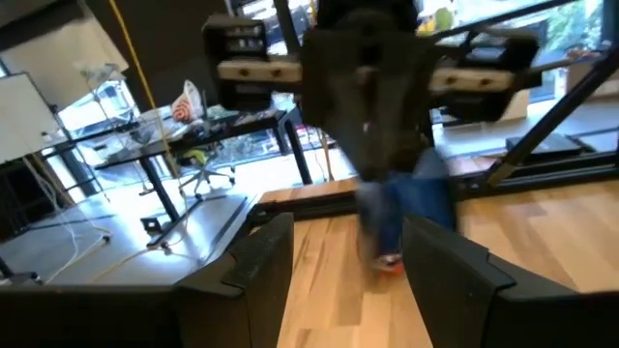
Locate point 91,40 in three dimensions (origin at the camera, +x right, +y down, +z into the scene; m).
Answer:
(-2.357, -1.462, 3.301)

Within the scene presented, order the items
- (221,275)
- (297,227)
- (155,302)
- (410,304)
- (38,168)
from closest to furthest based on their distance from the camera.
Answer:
1. (155,302)
2. (221,275)
3. (410,304)
4. (297,227)
5. (38,168)

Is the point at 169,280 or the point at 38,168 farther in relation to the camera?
the point at 38,168

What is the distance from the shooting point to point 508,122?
2.70 meters

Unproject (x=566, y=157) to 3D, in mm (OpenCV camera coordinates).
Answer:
(480, -37, 584)

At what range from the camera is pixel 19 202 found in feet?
11.75

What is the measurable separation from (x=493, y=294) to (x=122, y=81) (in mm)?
4130

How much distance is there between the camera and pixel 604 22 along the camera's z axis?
2.63 metres

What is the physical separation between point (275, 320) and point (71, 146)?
460.4 cm

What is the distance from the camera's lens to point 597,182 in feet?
1.74

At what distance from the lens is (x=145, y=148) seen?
238.9 cm

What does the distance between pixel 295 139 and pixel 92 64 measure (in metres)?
2.77

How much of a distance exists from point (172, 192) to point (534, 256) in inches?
137.34

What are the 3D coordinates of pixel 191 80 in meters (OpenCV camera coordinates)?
(-1.206, -0.966, 3.124)

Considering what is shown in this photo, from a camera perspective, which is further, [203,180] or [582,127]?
[203,180]

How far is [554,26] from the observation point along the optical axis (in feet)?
9.20

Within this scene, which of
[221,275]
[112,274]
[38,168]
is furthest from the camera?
[38,168]

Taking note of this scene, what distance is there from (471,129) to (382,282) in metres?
2.73

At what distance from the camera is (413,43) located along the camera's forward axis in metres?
0.16

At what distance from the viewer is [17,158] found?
339.4 cm

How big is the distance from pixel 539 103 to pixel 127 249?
3.94 metres

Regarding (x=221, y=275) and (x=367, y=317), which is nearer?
(x=221, y=275)

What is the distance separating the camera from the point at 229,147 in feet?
11.99
